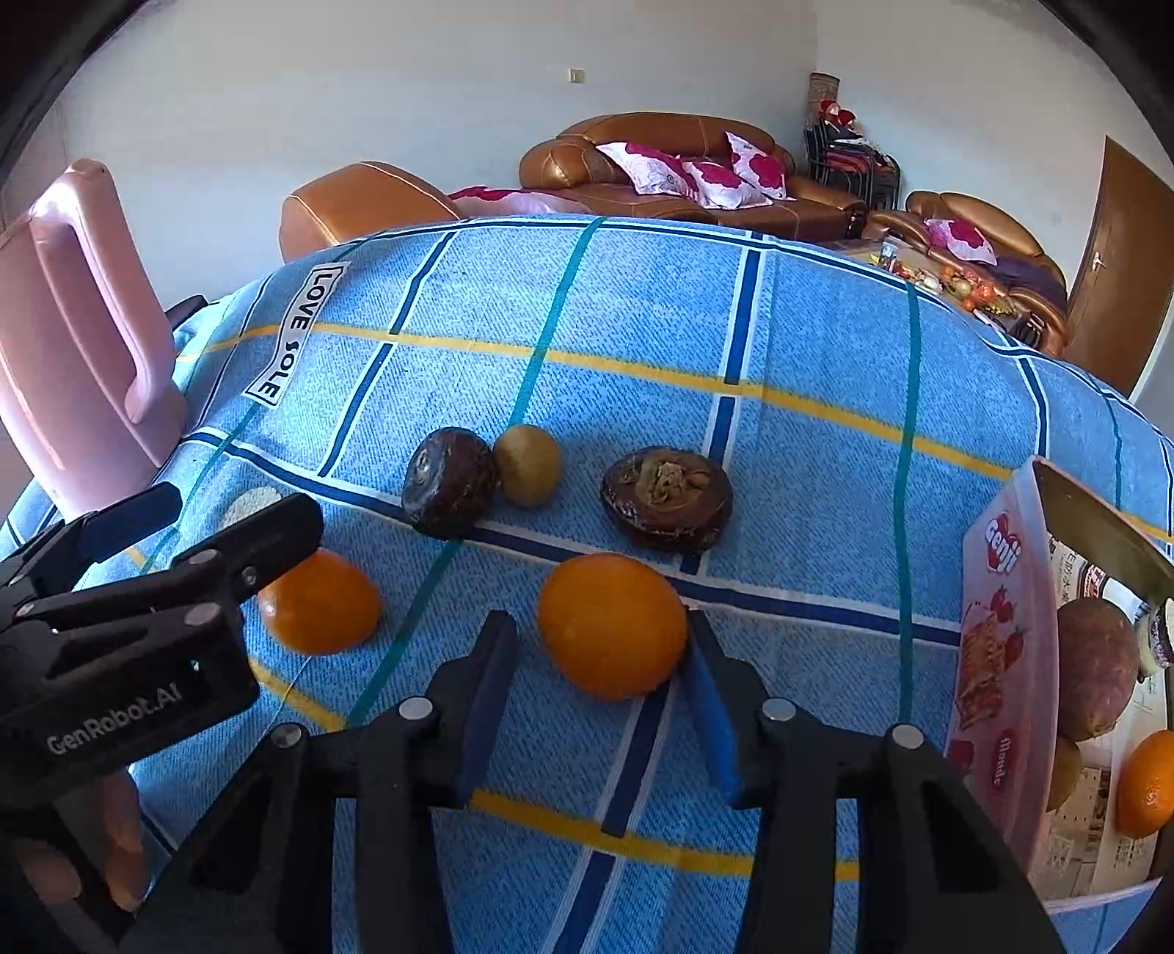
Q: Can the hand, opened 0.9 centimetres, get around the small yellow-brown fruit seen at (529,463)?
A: No.
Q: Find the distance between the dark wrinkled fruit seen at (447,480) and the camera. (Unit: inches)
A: 5.3 inches.
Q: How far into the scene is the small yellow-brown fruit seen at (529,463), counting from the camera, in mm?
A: 146 millimetres.
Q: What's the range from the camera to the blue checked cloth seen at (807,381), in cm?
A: 15.9 centimetres.
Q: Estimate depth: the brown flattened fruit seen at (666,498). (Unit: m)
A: 0.134 metres.
